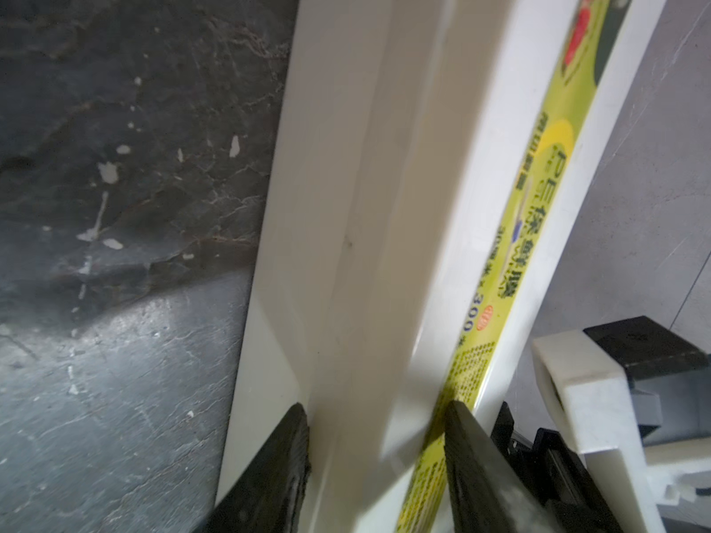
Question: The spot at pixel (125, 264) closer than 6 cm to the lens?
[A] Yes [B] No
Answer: B

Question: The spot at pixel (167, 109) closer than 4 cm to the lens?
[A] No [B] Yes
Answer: A

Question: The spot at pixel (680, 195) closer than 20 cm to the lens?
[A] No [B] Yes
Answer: A

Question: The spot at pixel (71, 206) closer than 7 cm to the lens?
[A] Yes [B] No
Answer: B

